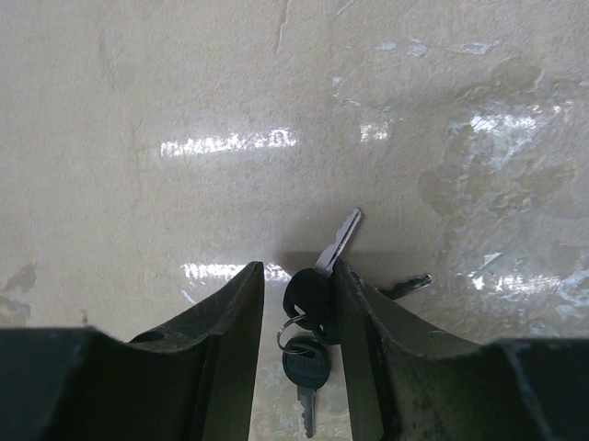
The 3D distance between point (421, 209) and point (484, 63) comes to five centimetres.
From the viewpoint of this photo, point (367, 84) is thirteen centimetres away.
The distance of point (392, 124) from point (534, 87) is about five centimetres.
